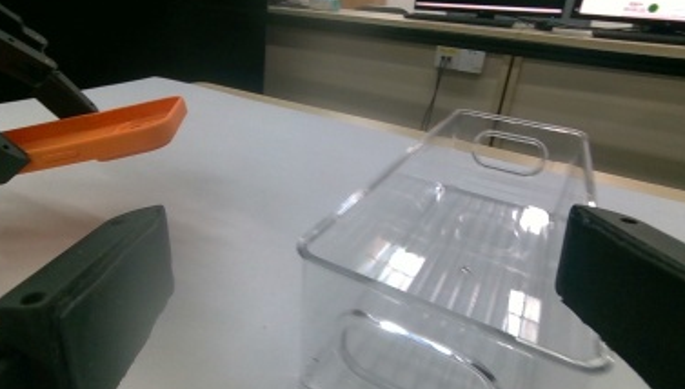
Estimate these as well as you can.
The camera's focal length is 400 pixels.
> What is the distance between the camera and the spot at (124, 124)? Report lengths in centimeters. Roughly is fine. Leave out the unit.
26
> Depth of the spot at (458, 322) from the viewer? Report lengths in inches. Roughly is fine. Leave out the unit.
5
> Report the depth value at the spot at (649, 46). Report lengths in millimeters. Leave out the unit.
1104
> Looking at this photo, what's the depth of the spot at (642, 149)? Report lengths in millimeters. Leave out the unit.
1305
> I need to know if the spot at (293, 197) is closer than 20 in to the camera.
yes
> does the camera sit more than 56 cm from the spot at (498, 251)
no
